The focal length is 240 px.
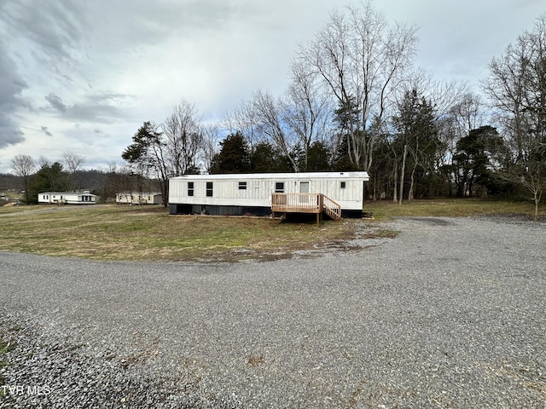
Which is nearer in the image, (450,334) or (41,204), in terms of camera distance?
(450,334)

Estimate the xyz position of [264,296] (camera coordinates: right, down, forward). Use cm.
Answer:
(-13, 143, 376)

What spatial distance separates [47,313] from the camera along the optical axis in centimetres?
338

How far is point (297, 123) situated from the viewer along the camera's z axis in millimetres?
25781

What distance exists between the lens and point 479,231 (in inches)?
352

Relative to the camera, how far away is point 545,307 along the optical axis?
10.6 feet

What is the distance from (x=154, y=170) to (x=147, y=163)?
115cm

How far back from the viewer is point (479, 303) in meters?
3.37

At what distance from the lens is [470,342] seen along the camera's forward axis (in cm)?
252

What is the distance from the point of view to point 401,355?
233 cm

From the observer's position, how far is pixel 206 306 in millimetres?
3449

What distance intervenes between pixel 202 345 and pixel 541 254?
787cm

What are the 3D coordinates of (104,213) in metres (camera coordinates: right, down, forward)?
(-15.90, 0.85, 22.83)

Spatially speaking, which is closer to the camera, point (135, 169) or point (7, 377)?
point (7, 377)

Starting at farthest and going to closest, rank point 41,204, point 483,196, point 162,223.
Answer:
1. point 41,204
2. point 483,196
3. point 162,223

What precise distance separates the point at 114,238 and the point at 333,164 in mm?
20639

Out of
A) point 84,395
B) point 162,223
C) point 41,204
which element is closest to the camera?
point 84,395

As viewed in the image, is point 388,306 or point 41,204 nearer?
point 388,306

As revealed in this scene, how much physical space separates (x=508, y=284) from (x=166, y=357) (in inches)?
207

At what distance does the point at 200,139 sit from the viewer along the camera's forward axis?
29.4 m

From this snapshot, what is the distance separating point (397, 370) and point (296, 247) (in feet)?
17.2

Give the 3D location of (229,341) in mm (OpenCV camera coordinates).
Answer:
(-478, 1488, 2629)

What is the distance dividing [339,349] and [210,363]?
1.28m
